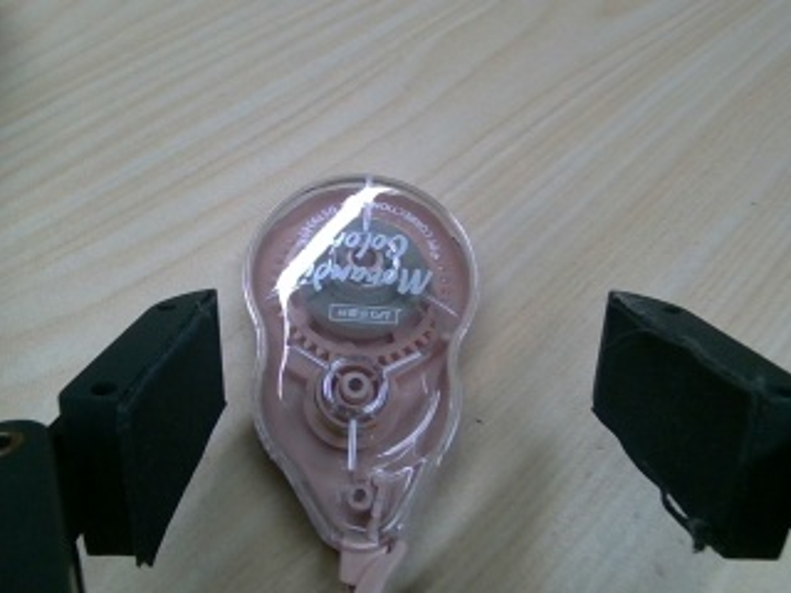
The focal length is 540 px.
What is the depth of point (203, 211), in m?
0.14
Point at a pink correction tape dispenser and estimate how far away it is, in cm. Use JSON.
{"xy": [359, 265], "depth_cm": 11.8}
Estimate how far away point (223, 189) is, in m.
0.14
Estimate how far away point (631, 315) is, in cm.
8.5
